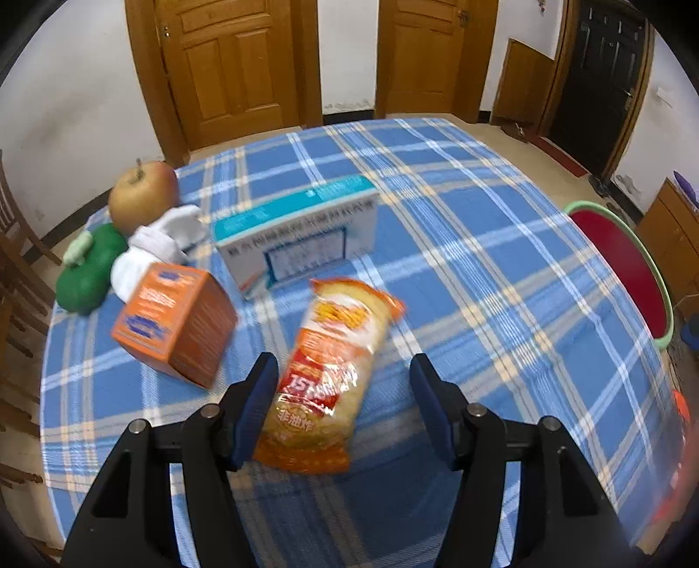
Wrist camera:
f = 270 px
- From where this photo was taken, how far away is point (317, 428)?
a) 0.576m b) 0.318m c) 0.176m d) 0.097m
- d
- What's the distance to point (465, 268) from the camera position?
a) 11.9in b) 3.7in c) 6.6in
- c
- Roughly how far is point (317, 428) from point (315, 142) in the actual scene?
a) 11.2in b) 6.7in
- a
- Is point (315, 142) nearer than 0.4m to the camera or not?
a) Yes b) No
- a
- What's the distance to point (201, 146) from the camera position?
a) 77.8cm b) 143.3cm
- b
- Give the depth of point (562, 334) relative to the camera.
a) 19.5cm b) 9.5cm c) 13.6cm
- c
